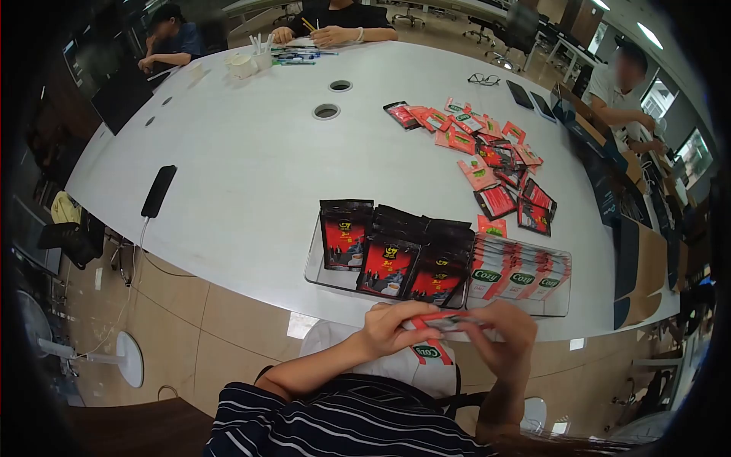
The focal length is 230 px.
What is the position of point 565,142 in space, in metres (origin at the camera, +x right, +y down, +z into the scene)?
(0.646, -0.278, 0.527)

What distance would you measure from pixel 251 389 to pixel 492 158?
1.986 feet

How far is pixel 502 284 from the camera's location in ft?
1.022

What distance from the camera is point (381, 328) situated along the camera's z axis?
0.734 feet

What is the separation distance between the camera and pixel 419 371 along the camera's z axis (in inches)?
17.33

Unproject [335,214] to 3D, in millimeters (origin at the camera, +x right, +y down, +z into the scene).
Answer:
(-44, -16, 294)

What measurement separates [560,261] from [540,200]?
0.601 ft

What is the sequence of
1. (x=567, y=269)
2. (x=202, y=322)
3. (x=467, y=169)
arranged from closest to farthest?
(x=567, y=269) → (x=467, y=169) → (x=202, y=322)

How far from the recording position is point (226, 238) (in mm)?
346

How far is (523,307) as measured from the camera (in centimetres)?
33.4

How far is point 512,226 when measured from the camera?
1.273ft

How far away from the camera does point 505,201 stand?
1.325ft

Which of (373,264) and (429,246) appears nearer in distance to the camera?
(429,246)

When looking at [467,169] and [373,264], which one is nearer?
[373,264]

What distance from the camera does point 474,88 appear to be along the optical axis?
1.920 ft

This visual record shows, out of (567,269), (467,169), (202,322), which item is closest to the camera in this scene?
(567,269)

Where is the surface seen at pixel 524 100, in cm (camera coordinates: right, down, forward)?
(53.4, -43.8, 58.6)

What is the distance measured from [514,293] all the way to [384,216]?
253mm

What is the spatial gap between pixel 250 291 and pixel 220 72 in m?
0.854

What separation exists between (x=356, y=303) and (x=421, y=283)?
0.350 feet

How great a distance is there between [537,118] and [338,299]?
79.1 cm

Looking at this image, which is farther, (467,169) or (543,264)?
(467,169)

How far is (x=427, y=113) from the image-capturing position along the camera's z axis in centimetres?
48.3
